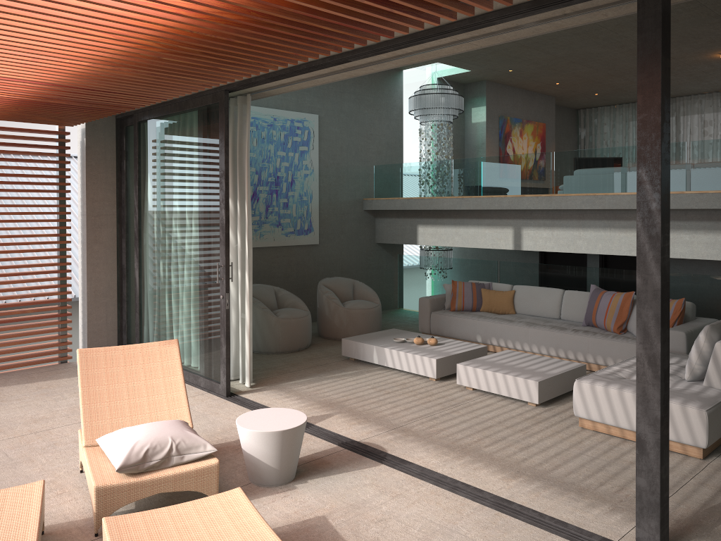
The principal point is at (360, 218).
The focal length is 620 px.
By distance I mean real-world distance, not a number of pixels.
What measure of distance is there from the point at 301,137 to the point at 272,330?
3306mm

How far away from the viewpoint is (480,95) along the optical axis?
1226 cm

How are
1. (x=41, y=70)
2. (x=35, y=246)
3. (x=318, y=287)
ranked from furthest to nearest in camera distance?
1. (x=35, y=246)
2. (x=318, y=287)
3. (x=41, y=70)

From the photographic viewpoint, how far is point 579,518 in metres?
3.57

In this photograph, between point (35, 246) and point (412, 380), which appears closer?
point (412, 380)

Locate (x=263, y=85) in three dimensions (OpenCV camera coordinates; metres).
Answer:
(-0.92, -1.25, 5.88)

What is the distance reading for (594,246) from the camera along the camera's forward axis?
796 cm

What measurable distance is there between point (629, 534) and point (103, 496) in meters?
2.88

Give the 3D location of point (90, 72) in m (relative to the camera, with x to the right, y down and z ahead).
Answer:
(-1.93, -1.05, 4.46)

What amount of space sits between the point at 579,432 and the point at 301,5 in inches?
153

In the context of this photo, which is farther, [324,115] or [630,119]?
[630,119]

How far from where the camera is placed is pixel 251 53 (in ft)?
12.9

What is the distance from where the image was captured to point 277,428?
3987mm

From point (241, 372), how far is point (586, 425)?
10.9 feet

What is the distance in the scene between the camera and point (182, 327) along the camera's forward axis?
21.5 feet

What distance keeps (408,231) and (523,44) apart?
11.2ft

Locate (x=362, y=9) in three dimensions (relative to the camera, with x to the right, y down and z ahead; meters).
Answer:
(0.01, -1.03, 3.07)

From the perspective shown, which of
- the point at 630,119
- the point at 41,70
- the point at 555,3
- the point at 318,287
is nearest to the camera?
the point at 555,3

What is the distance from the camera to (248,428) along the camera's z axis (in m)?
3.99

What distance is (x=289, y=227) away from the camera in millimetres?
9476

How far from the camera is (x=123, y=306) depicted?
7.72 meters

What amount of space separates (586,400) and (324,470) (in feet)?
7.10

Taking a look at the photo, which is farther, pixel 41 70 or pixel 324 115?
pixel 324 115
